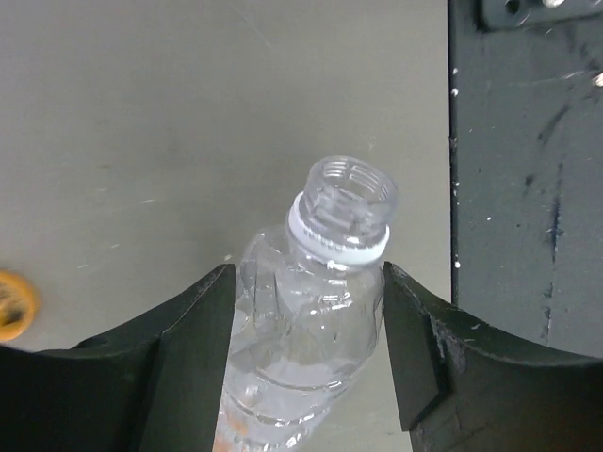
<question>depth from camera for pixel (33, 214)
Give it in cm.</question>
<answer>approximately 19.8 centimeters</answer>
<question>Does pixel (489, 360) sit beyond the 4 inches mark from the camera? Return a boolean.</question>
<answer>false</answer>
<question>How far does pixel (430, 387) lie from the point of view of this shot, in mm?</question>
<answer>approximately 87 millimeters</answer>
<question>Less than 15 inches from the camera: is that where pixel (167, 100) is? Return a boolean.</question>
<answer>true</answer>
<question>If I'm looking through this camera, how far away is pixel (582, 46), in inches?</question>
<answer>approximately 7.4 inches</answer>
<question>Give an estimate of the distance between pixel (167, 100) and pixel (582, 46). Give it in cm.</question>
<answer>approximately 21.5 centimeters</answer>
